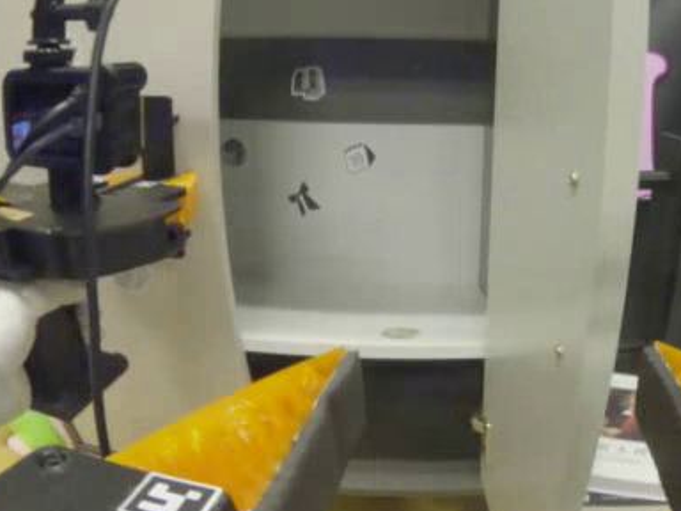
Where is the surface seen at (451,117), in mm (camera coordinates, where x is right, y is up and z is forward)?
(151, 214, 754)

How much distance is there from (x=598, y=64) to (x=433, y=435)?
2.200 ft

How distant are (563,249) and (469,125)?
0.556 meters

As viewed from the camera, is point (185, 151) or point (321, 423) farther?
point (185, 151)

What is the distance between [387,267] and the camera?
0.856 meters

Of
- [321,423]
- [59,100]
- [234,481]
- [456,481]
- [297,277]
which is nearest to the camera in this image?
[234,481]

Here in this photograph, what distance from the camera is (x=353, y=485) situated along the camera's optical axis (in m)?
0.691

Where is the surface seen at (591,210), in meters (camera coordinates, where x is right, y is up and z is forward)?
(0.093, 0.017, 0.198)

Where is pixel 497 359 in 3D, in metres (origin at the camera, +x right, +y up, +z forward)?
(0.129, -0.105, 0.473)

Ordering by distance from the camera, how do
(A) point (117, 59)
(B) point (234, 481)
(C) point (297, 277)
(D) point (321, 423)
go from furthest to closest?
(C) point (297, 277)
(A) point (117, 59)
(D) point (321, 423)
(B) point (234, 481)

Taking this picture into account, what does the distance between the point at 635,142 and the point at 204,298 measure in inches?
17.21

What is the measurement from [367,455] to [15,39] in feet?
2.258

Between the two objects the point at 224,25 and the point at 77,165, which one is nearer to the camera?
the point at 77,165

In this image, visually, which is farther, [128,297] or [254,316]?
[254,316]

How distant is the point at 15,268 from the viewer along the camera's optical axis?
0.810 feet

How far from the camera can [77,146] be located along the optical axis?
0.874ft

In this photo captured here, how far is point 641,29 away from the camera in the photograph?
0.501ft

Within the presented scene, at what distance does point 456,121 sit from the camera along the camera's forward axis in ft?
2.477

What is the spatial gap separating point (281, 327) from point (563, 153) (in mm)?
467

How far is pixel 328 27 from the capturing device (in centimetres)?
72.6

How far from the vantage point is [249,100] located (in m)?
0.785

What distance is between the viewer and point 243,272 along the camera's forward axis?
884 millimetres

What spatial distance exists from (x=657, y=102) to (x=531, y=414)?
2.767ft
